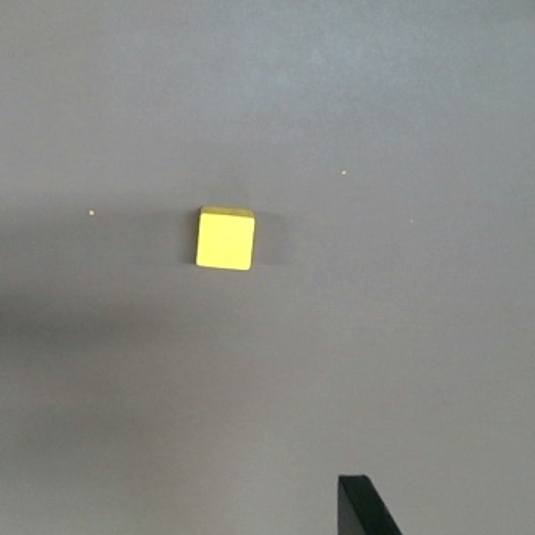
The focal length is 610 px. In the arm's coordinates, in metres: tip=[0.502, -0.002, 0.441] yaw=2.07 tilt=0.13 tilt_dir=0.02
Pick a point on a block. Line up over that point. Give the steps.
Block: pixel (225, 226)
Where the gripper would land: (208, 234)
Offset right in the image ≈ 0.014 m
Offset up in the image ≈ 0.007 m
Image right, in the arm's axes = (cos(yaw), sin(yaw)) = (cos(2.07), sin(2.07)) = (-0.479, 0.878)
Image up, in the arm's axes = (-sin(yaw), cos(yaw)) = (-0.878, -0.479)
Move = offset right × image right + offset up × image up = 0.014 × (-0.479, 0.878) + 0.007 × (-0.878, -0.479) = (-0.013, 0.009) m
Target = tip + move = (0.502, -0.002) + (-0.013, 0.009) = (0.489, 0.007) m
Distance to move = √((-0.013)² + 0.009²) = 0.016 m
Lined up before the move (within 0.02 m)? 0.016 < 0.02, so yes
